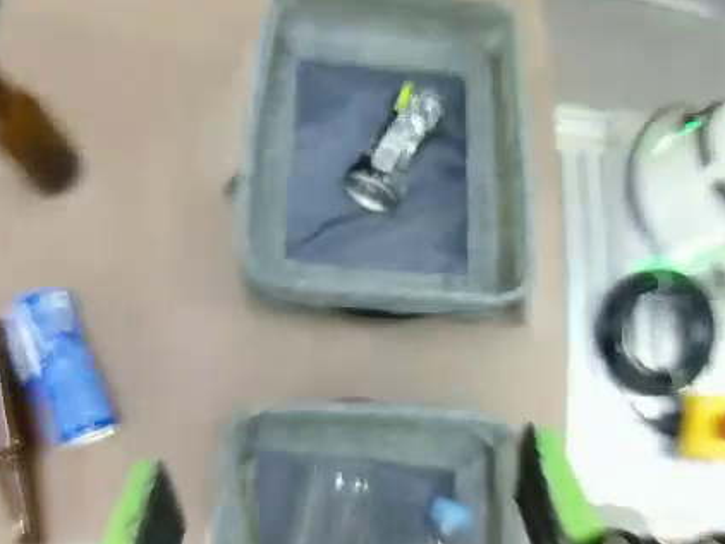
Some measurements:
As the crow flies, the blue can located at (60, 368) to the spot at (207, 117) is 26 centimetres.
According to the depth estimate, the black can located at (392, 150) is 52 centimetres from the camera.
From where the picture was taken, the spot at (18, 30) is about 56 centimetres away.
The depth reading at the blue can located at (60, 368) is 44 centimetres.
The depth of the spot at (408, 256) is 53 centimetres.
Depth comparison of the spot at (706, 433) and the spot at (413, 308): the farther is the spot at (706, 433).
